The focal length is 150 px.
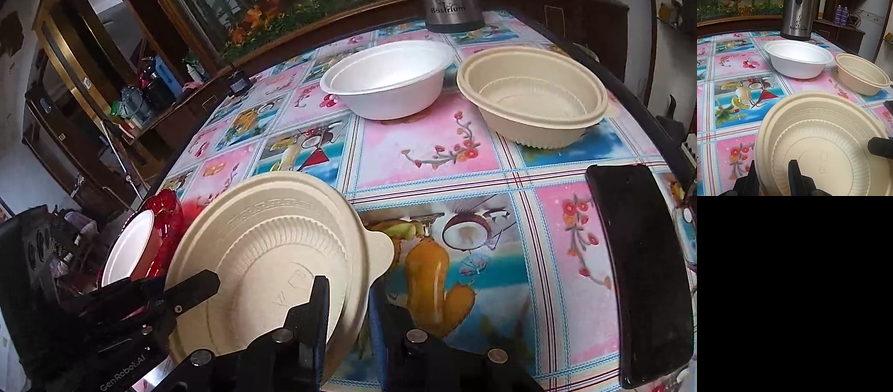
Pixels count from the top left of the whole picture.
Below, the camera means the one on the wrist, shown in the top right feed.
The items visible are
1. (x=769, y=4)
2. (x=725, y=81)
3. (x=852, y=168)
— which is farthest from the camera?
(x=769, y=4)

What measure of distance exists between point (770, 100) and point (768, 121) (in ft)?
0.438

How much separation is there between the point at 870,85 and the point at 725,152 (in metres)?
0.278

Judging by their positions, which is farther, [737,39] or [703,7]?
[703,7]

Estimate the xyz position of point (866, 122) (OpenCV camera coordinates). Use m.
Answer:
(0.084, 0.026, 0.163)

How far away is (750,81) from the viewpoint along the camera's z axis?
29.4 cm

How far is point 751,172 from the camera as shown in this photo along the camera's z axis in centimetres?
9.1

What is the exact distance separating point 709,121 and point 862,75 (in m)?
0.383

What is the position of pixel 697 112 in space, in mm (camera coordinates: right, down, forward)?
(-156, 19, 209)

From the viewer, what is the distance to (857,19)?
4.953 ft

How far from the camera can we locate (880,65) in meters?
1.304

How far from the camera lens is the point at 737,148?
0.172 metres

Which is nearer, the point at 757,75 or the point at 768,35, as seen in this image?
the point at 757,75

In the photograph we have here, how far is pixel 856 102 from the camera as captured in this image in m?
0.296

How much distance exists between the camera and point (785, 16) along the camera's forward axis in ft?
1.787

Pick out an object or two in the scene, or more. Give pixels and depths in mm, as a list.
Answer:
- table (730, 111): 222 mm

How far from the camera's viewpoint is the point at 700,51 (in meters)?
0.415

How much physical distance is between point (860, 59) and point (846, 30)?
1265 mm
